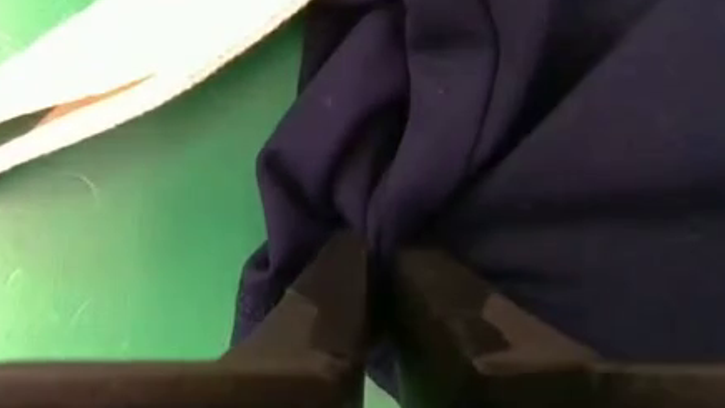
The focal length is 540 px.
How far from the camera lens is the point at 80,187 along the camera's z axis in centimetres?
9.5

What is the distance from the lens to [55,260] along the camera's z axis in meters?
0.10

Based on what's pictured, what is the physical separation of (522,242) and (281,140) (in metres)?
0.05

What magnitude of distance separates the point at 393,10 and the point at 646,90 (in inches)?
1.75

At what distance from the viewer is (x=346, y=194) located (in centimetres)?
9.8

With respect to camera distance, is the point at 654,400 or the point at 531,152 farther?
the point at 531,152

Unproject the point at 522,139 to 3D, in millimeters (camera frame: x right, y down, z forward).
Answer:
(28, -11, 97)

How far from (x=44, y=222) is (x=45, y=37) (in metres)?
0.03

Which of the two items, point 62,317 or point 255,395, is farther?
point 62,317

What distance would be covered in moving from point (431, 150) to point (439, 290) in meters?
0.03

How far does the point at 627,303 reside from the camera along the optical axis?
4.06 inches

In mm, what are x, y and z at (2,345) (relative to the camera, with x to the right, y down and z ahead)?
(-72, 29, 104)

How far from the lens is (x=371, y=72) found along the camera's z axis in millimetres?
94

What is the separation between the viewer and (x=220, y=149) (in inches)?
3.68

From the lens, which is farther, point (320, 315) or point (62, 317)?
point (62, 317)

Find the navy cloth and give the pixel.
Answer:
(386, 192)

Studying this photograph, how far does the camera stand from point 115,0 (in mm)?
85

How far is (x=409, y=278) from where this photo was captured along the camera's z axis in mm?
84
